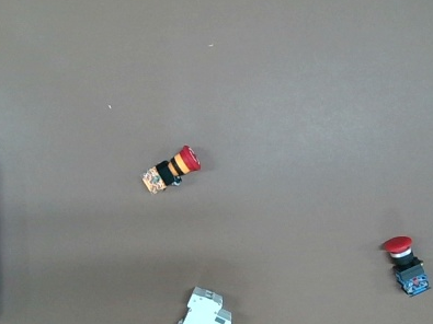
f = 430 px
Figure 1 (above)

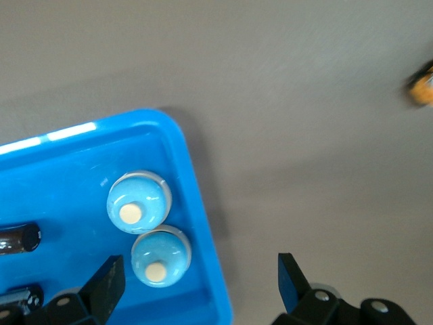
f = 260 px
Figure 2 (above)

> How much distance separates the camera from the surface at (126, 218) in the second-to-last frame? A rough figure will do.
614 mm
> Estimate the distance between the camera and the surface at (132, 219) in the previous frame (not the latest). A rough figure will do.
613 mm
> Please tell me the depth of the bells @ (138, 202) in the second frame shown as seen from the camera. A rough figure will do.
243 mm
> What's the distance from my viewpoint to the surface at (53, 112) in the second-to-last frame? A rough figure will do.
619 mm
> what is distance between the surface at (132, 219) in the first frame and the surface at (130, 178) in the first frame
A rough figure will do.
58 mm
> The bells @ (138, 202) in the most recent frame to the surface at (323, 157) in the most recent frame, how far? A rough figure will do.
195 mm
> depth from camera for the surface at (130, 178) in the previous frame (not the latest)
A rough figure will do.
613 mm
